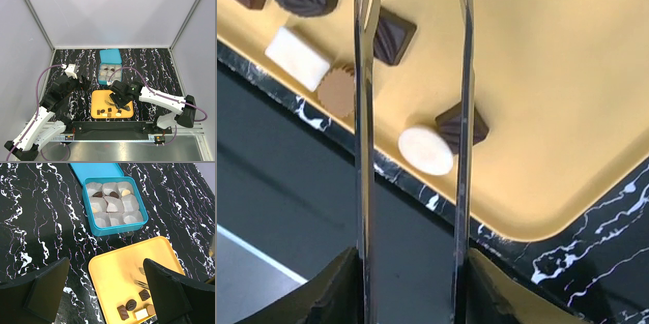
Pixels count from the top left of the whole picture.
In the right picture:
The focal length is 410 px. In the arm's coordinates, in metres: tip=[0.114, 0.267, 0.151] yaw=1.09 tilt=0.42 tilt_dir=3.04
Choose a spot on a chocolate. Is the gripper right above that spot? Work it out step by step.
Chocolate: pixel (425, 151)
Spot straight below the gripper: (443, 145)
Gap right in the image: about -0.012 m
Gap up in the image: about -0.005 m
Image right, in the arm's axes = (cos(yaw), sin(yaw)) = (cos(1.09), sin(1.09)) = (0.462, 0.887)
Image up, in the arm's axes = (-sin(yaw), cos(yaw)) = (-0.887, 0.462)
Move = gap right * image right + gap up * image up = -0.012 * (0.462, 0.887) + (-0.005) * (-0.887, 0.462) = (-0.001, -0.013) m
New position = tip + move = (0.114, 0.267) + (-0.001, -0.013) = (0.113, 0.254) m
Distance to move = sqrt((-0.001)^2 + (-0.013)^2) = 0.013 m
Lined up (within 0.02 m)? 0.013 < 0.02, so yes
